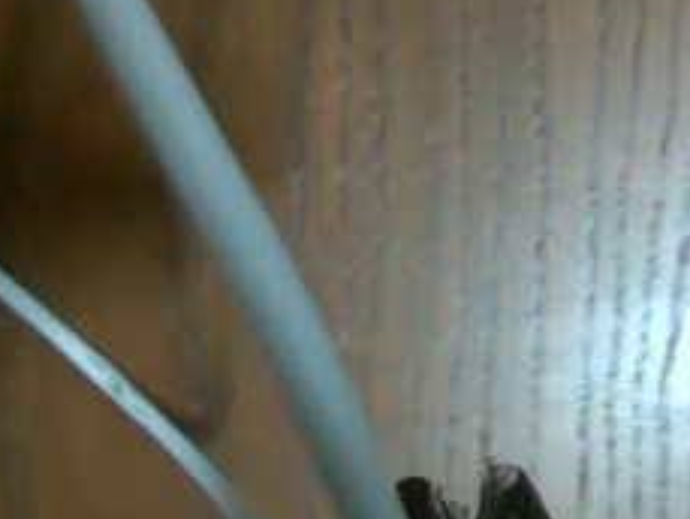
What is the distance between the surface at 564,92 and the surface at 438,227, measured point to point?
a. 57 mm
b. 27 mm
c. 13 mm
b. 27 mm
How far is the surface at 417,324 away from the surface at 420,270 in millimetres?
9 mm
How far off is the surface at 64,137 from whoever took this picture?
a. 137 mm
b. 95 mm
a. 137 mm
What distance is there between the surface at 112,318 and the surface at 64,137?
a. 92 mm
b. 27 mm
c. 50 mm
b. 27 mm
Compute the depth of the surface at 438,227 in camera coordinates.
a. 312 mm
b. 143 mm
b. 143 mm
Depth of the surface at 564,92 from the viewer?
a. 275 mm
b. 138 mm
b. 138 mm
